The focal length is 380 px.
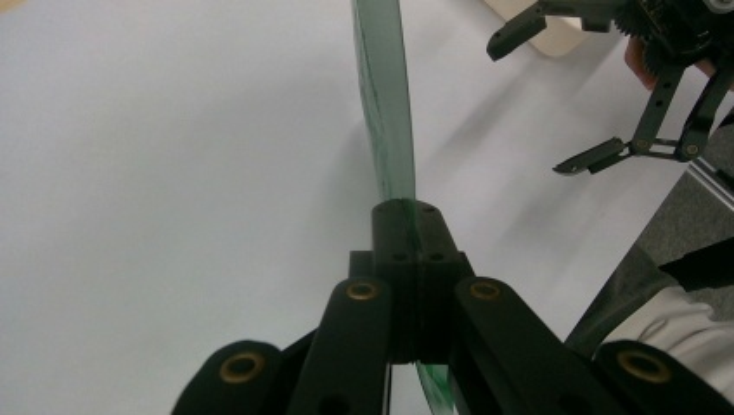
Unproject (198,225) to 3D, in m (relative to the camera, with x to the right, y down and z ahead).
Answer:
(-0.125, 0.013, 0.277)

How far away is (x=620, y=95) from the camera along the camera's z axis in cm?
37.9

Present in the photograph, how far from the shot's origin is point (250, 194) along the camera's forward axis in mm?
289

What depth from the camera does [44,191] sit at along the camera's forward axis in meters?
0.26

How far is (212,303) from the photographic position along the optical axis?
0.27 m

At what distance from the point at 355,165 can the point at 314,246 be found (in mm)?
75

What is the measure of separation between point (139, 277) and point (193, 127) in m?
0.12

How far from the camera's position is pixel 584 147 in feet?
1.17

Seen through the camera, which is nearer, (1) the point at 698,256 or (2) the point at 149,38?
(2) the point at 149,38

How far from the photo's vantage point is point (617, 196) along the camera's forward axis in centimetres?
35.0

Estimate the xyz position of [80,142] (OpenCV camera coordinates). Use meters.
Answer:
(-0.213, -0.048, 0.276)

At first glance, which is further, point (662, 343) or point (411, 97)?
point (662, 343)

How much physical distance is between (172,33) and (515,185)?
1.043ft

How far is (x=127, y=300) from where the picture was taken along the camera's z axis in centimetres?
25.8

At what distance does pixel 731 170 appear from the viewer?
3.130ft

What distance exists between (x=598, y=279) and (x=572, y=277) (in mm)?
26

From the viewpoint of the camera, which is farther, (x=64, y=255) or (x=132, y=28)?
(x=132, y=28)
